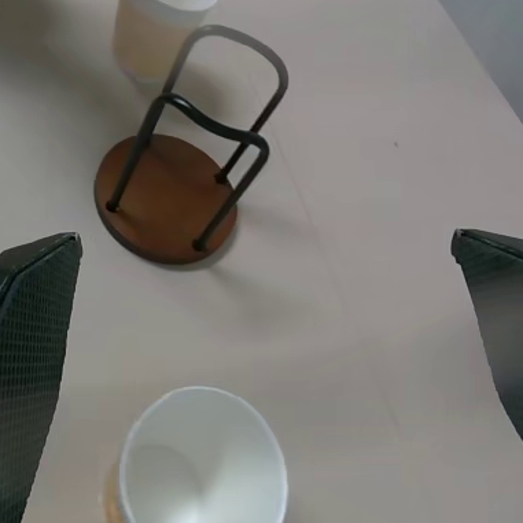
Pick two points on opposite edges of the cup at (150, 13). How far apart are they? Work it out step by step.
Real size ≈ 6.2 cm
Edge pixels: (119, 8), (200, 21)
Size in the image = √((200 - 119)² + (21 - 8)²) = 82 px
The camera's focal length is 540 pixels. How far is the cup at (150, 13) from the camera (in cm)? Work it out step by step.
Distance = focal length × real size / size in the image = 540 × 6.2 / 82 = 40.8 cm
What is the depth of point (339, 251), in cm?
42.6
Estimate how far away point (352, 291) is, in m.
0.409
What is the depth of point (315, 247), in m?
0.418
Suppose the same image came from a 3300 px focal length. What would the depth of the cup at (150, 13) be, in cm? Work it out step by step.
Distance = focal length × real size / size in the image = 3300 × 6.2 / 82 = 249.5 cm
